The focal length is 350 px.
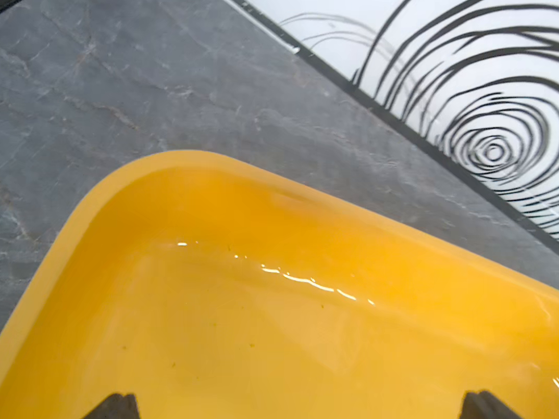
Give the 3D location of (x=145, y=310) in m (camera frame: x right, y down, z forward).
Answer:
(-0.072, 0.051, 0.191)

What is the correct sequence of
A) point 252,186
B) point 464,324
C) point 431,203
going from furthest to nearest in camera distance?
point 431,203 > point 464,324 > point 252,186

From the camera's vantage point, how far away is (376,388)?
21.1 cm

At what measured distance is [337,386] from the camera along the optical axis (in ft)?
0.671

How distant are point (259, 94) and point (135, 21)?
10.4cm

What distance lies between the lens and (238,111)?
0.895 feet

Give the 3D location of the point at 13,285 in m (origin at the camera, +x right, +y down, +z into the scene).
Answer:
(-0.136, 0.036, 0.186)

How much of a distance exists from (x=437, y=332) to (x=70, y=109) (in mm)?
278

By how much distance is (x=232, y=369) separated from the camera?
0.637 ft

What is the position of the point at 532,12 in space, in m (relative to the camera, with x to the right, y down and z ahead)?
(0.198, -0.145, 0.263)

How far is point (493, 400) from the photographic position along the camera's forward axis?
0.282ft

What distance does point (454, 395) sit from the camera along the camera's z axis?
22.4 centimetres

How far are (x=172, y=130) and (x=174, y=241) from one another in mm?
82

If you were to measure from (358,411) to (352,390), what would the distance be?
0.037 feet

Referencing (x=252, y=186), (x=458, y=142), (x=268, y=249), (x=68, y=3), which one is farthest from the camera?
(x=458, y=142)

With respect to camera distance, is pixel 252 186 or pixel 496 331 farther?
pixel 496 331

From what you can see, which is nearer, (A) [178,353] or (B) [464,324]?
(A) [178,353]

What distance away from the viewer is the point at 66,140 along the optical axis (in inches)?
8.70

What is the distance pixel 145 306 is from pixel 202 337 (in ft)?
0.114

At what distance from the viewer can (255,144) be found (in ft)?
0.874

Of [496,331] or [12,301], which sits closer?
[12,301]

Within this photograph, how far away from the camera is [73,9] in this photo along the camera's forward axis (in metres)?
0.255

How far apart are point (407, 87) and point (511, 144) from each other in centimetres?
12.0
